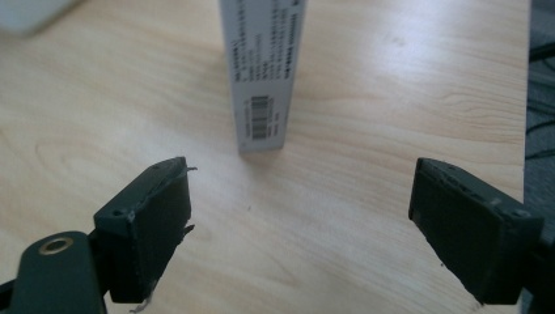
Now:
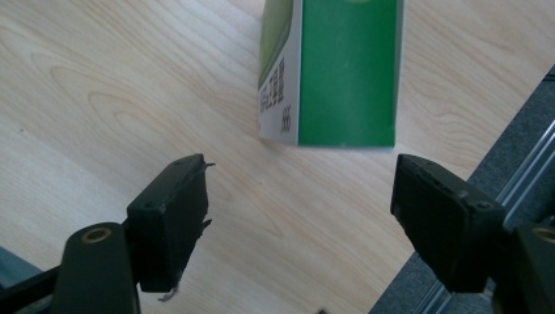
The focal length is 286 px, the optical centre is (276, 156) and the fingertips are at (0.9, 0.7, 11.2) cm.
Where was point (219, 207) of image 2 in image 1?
[194, 252]
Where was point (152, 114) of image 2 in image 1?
[108, 150]
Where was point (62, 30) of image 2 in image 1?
[25, 94]
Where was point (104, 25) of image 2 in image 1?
[68, 85]
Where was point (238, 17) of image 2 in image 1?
[203, 59]
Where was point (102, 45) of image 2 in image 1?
[63, 99]
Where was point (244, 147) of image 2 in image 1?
[221, 167]
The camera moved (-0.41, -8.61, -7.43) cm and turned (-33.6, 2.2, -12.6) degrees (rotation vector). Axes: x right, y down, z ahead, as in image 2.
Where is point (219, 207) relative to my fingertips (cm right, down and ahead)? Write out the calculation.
In image 1: (194, 252)
Lens distortion: small
With the camera's turn undone = (194, 252) rotated by (33.6, -2.2, 12.6) degrees = (182, 58)
Shift in y = 58 - 207 = -149 px
Pixels from centre = 58 - 156 = -98 px
Depth = (focal length * move down - pixels from centre * move ahead) / shift = (286 * (-8.61) - (-98) * (-7.43)) / (-149) = (-2462.46 - 728.14) / (-149) = -3190.6 / (-149) = 21.4 cm
Right of the camera = (x - centre x) * depth / focal length = (219 - 276) * 21.4 / 286 = -4.3 cm
Down from the camera = (y - centre y) * depth / focal length = (207 - 156) * 21.4 / 286 = 3.8 cm
Offset = (right, down, depth) - fingertips = (-4.3, 3.8, 21.4) - (0.9, 0.7, 11.2) = (-5.2, 3.1, 10.2) cm
Is that point where the fingertips would close? no
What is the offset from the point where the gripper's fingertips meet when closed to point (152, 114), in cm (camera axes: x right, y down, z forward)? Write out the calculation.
In image 1: (108, 150)
Lens distortion: small
With the camera's turn undone = (108, 150) rotated by (33.6, -2.2, 12.6) degrees = (73, -100)
Shift in y = -100 - 114 = -214 px
Pixels from centre = -100 - 156 = -256 px
Depth = (focal length * move down - pixels from centre * move ahead) / shift = (286 * (-8.61) - (-256) * (-7.43)) / (-214) = (-2462.46 - 1902.08) / (-214) = -4364.54 / (-214) = 20.4 cm
Right of the camera = (x - centre x) * depth / focal length = (152 - 276) * 20.4 / 286 = -8.8 cm
Down from the camera = (y - centre y) * depth / focal length = (114 - 156) * 20.4 / 286 = -3.0 cm
Offset = (right, down, depth) - fingertips = (-8.8, -3.0, 20.4) - (0.9, 0.7, 11.2) = (-9.7, -3.7, 9.2) cm
Is that point where the fingertips would close? no
